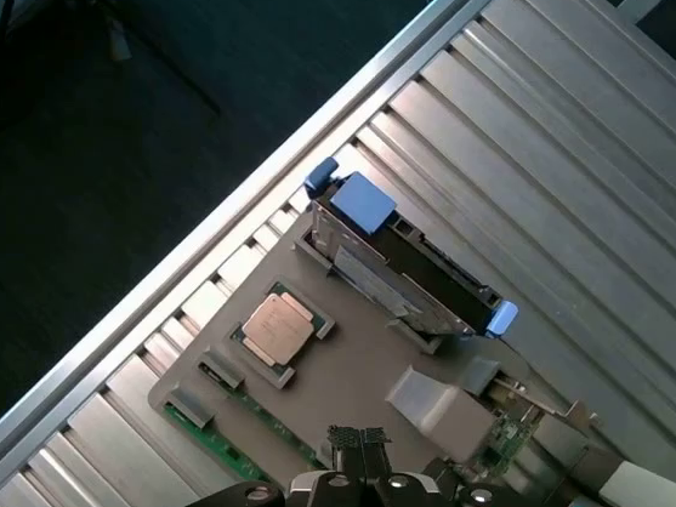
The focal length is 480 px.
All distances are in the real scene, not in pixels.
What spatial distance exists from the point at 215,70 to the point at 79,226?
1.816ft

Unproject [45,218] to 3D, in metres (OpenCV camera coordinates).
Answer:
(-0.760, -0.090, 1.228)

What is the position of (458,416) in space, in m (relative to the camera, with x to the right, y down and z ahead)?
(0.058, 0.079, 0.230)

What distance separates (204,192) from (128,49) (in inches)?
18.56

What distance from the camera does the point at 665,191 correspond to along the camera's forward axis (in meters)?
0.408

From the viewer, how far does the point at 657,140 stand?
414 mm

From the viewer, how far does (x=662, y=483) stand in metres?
0.277

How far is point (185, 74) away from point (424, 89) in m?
0.996

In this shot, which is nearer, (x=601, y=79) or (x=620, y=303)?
(x=620, y=303)

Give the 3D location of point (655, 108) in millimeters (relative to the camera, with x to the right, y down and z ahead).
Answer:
(279, -127, 418)

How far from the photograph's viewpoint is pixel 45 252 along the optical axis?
3.980 ft

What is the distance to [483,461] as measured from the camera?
0.298 metres

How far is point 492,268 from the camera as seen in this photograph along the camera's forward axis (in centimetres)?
39.3

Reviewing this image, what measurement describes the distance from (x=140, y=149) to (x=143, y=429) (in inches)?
41.99

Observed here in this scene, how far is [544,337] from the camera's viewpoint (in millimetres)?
386

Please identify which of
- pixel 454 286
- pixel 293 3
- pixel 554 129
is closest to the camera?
pixel 454 286

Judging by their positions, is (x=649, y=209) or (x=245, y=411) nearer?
(x=245, y=411)

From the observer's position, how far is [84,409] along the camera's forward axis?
361mm

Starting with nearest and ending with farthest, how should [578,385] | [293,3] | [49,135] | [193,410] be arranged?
[193,410] < [578,385] < [49,135] < [293,3]

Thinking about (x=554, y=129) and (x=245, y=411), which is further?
(x=554, y=129)

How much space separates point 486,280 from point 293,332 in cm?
16.3

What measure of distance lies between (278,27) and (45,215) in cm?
81.2

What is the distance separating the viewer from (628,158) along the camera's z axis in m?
0.411
